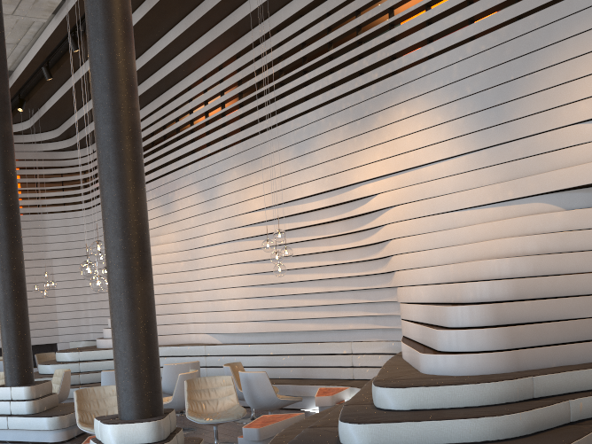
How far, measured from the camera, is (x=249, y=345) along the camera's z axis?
468 inches

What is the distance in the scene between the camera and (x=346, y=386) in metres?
10.1

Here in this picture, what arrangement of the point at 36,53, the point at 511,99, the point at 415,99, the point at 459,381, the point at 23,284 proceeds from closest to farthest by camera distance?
the point at 459,381 < the point at 511,99 < the point at 415,99 < the point at 23,284 < the point at 36,53

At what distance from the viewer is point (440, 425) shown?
16.6 ft

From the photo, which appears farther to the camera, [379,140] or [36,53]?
[36,53]

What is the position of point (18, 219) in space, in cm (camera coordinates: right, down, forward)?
(-363, -4, 1016)

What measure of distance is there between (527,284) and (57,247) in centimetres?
1390

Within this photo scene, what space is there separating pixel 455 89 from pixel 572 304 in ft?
8.87

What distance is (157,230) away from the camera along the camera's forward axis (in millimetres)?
14591

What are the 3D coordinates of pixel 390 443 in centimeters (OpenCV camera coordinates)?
(63, 147, 509)

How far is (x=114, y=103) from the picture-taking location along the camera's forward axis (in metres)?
6.36

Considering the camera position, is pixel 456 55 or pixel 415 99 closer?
pixel 456 55

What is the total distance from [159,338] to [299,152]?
15.9ft

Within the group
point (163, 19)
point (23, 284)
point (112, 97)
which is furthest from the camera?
point (163, 19)

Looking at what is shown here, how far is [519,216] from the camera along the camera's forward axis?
286 inches

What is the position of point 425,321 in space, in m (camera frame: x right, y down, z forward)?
(1.21, 0.92, 7.25)

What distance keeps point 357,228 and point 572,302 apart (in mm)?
3786

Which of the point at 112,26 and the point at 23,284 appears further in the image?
the point at 23,284

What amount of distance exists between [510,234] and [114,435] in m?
3.88

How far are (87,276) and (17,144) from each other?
38.6 feet

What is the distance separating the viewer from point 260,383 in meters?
8.92

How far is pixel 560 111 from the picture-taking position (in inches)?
274

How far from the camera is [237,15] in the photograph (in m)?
11.1
